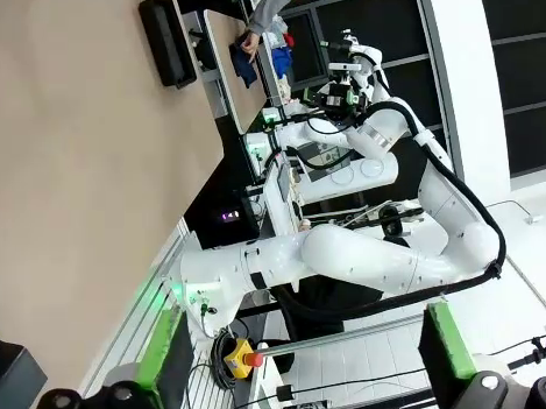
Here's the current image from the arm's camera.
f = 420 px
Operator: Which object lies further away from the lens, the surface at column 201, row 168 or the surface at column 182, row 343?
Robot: The surface at column 201, row 168.
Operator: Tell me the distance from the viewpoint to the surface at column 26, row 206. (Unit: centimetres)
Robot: 33.1 cm.
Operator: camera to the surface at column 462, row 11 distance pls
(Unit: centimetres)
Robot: 391.0 cm.
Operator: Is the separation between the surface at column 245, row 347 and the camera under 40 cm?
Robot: No.
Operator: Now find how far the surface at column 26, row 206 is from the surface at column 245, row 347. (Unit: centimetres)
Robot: 80.3 cm.
